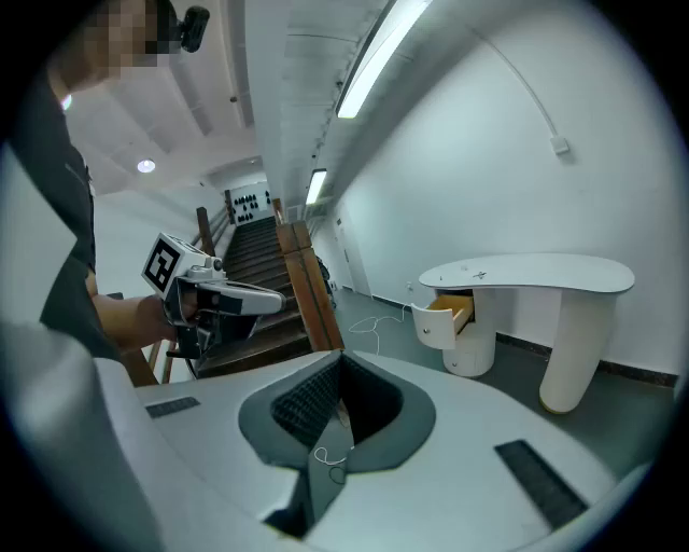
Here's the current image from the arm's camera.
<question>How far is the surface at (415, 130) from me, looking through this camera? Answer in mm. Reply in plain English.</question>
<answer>That's 1138 mm.</answer>
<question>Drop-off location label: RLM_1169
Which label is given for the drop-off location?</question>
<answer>RLM_1169</answer>
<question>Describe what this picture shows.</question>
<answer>A fisheye view over a gripper shows a white-walled room with a curved white table, a wooden staircase, and a person on the left holding a handheld device with a black-and-white square marker.</answer>
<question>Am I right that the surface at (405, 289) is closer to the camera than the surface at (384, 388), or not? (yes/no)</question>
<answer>no</answer>
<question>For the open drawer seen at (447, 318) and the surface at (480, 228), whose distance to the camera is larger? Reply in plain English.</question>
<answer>That's the surface at (480, 228).</answer>
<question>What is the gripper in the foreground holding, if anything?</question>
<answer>The gripper in the foreground isn't holding anything.</answer>
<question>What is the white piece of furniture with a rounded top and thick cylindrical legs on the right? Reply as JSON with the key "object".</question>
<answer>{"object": "table"}</answer>
